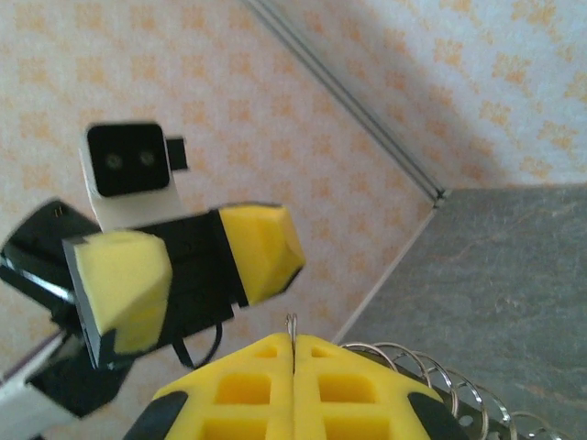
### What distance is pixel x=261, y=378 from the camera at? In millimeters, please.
70 mm

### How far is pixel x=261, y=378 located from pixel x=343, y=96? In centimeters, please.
79.1 cm

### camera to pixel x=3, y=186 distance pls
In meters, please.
0.644 m

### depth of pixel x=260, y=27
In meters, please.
0.749 m

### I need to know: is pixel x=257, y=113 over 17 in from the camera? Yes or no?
yes

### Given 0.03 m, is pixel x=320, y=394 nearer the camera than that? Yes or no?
no

